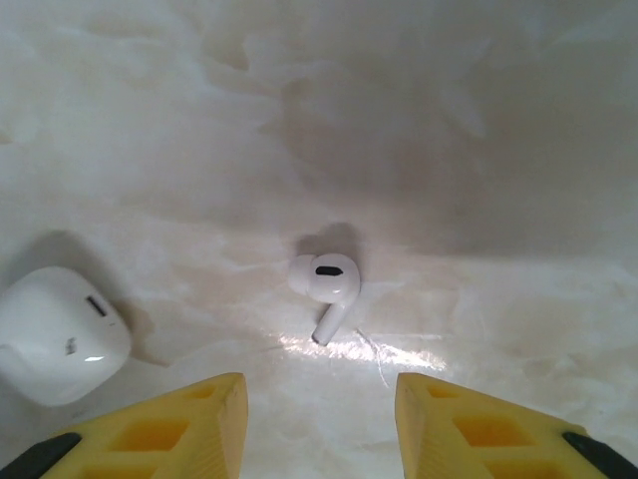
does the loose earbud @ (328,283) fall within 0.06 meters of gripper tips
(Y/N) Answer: Y.
